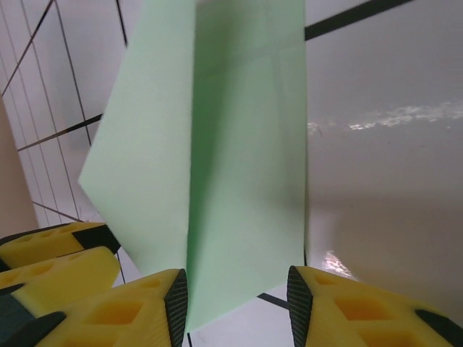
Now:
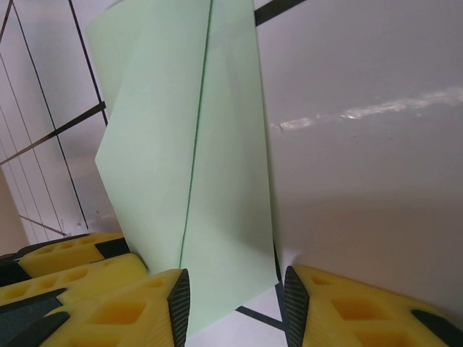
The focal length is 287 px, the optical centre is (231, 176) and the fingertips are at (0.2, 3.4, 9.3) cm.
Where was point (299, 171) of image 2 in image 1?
[334, 170]
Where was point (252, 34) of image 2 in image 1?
[300, 47]
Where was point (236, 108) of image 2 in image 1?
[278, 111]
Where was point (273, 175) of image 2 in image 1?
[309, 172]
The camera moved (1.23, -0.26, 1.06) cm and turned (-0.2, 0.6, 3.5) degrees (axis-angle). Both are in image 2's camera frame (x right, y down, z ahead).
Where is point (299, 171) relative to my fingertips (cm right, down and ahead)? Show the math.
Same point in image 1: (334, 170)
Lens distortion: small
Corrected for the turn = (334, 170) rotated by (0.2, -0.6, -3.5) degrees = (330, 163)
Disparity in x = 330 - 299 = 31 px
Pixels from centre = 330 - 231 = 99 px
Depth = (focal length * move right - pixels from centre * move ahead) / disparity = (287 * 1.23 - 99 * 1.06) / 31 = (353.01 - 104.94) / 31 = 248.07 / 31 = 8.0 cm
Right of the camera = (x - centre x) * depth / focal length = (299 - 231) * 8.0 / 287 = 1.9 cm
Down from the camera = (y - centre y) * depth / focal length = (171 - 176) * 8.0 / 287 = -0.1 cm
Offset = (right, down, depth) - fingertips = (1.9, -0.1, 8.0) - (0.2, 3.4, 9.3) = (1.7, -3.5, -1.3) cm
Between the fingers? no
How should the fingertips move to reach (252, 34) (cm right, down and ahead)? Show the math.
Same point in image 1: (300, 47)
Lens distortion: small
Corrected for the turn = (300, 47) rotated by (0.2, -0.6, -3.5) degrees = (289, 42)
Disparity in x = 289 - 252 = 37 px
Pixels from centre = 289 - 231 = 58 px
Depth = (focal length * move right - pixels from centre * move ahead) / disparity = (287 * 1.23 - 58 * 1.06) / 37 = (353.01 - 61.48) / 37 = 291.53 / 37 = 7.9 cm
Right of the camera = (x - centre x) * depth / focal length = (252 - 231) * 7.9 / 287 = 0.6 cm
Down from the camera = (y - centre y) * depth / focal length = (34 - 176) * 7.9 / 287 = -3.9 cm
Offset = (right, down, depth) - fingertips = (0.6, -3.9, 7.9) - (0.2, 3.4, 9.3) = (0.4, -7.3, -1.4) cm
Between the fingers? no
